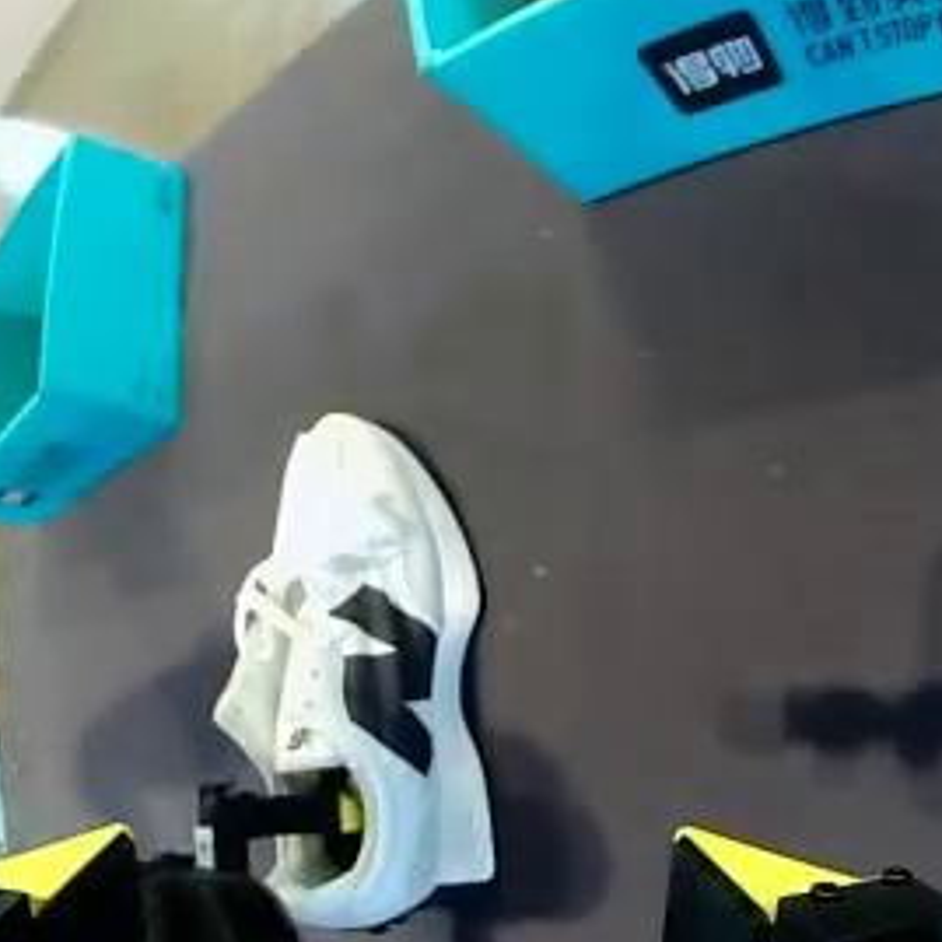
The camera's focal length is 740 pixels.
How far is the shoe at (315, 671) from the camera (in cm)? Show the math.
True size ≈ 12.8 cm
Edge pixels: (234, 675), (465, 665)
Size in the image = sqrt((465 - 234)^2 + (675 - 665)^2) = 231 px
Depth = focal length * true size / size in the image = 740 * 12.8 / 231 = 41.0 cm
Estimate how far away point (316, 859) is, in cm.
35.9
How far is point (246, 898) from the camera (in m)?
0.233
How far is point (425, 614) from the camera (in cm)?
38.9
